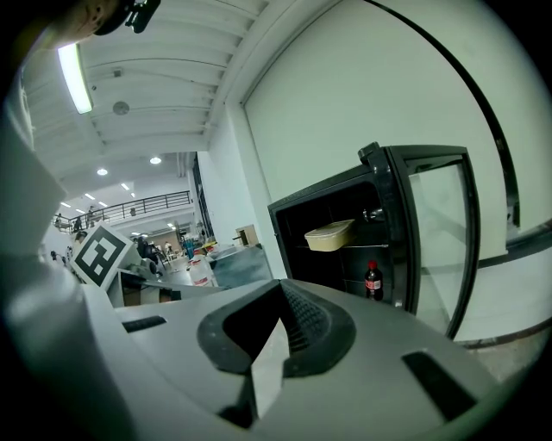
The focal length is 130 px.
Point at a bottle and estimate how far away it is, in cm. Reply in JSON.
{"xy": [373, 282], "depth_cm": 36.1}
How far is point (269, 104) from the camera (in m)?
1.063
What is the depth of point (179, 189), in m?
5.162
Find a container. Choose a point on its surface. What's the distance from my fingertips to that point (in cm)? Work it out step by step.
Where the fingertips would meet: at (270, 278), depth ≈ 10.7 cm
Container: at (329, 234), depth ≈ 32.3 cm
Forward = object depth - fingertip depth = 32.3 - 10.7 = 21.6 cm
Right of the fingertips ≈ 14.0 cm
Down from the fingertips ≈ -0.8 cm
Straight-line distance = √(forward² + right² + down²) = √(21.6² + 14.0² + (-0.8)²) = 25.8 cm
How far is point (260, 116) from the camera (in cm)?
119.2
